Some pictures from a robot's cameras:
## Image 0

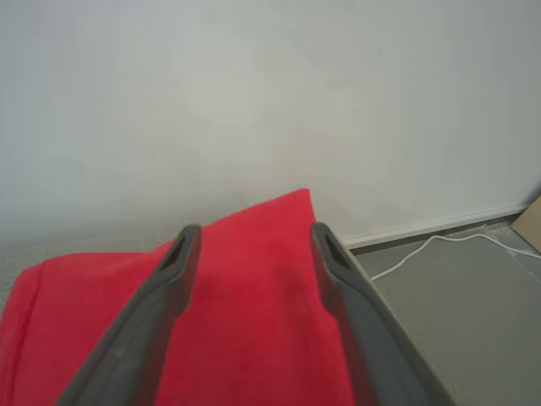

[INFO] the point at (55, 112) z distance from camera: 0.277 meters
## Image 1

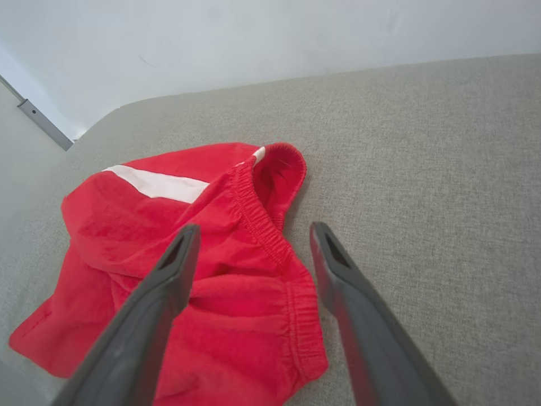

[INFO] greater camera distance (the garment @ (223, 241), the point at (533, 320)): The garment @ (223, 241)
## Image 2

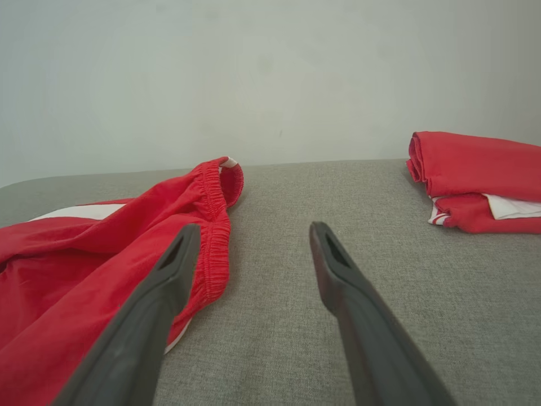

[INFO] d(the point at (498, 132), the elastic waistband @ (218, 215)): 0.502 meters
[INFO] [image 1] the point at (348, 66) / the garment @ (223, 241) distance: 0.442 meters
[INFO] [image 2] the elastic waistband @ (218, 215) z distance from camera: 0.230 meters
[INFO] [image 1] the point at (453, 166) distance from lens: 0.212 meters
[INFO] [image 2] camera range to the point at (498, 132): 0.467 meters
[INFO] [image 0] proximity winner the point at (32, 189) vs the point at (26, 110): The point at (26, 110)
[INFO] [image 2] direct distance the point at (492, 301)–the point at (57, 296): 0.316 meters
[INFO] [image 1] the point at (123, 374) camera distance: 0.055 meters
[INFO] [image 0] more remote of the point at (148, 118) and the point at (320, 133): The point at (320, 133)
